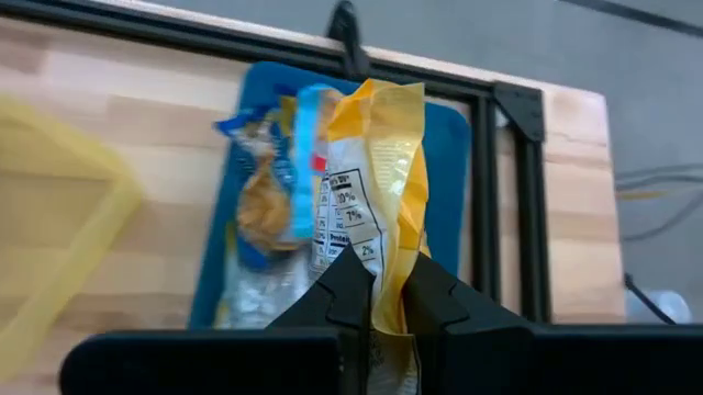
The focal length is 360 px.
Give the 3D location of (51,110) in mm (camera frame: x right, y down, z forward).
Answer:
(-249, -71, 294)

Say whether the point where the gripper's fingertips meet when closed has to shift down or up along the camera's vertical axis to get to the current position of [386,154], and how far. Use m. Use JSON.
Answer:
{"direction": "up", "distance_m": 0.030}

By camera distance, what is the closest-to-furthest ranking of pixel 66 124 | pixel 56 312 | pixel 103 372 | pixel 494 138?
pixel 103 372, pixel 56 312, pixel 66 124, pixel 494 138

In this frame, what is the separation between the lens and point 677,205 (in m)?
1.34

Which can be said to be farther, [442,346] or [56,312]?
[56,312]

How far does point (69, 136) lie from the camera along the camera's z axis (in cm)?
29.3

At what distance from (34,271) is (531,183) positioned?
44.1 centimetres

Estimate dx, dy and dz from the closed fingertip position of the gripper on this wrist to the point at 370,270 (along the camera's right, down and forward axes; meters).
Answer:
(-0.006, -0.001, -0.026)

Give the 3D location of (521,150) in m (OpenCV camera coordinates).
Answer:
(0.181, -0.048, 0.381)

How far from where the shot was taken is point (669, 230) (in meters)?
1.31

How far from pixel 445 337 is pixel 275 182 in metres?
0.21

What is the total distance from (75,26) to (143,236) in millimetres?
195

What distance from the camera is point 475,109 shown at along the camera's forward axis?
375 millimetres

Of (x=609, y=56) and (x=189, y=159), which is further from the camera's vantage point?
(x=609, y=56)

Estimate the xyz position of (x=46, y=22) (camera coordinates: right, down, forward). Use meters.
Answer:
(-0.262, -0.149, 0.306)

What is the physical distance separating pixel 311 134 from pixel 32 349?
0.842ft

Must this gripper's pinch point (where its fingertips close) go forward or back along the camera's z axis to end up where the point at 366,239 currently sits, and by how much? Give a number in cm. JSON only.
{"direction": "back", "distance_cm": 1.8}

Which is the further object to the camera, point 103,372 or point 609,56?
point 609,56

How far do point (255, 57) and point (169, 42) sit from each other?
0.251 ft

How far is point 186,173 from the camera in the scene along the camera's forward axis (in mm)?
309

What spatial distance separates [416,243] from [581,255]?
1.248ft

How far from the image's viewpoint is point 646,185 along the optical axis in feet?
4.38

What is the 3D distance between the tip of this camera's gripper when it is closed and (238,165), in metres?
0.19

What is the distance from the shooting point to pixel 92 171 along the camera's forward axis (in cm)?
29.2

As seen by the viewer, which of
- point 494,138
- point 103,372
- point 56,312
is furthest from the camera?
point 494,138

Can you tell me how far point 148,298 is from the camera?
28.3 centimetres

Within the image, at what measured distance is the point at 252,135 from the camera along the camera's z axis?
262 millimetres
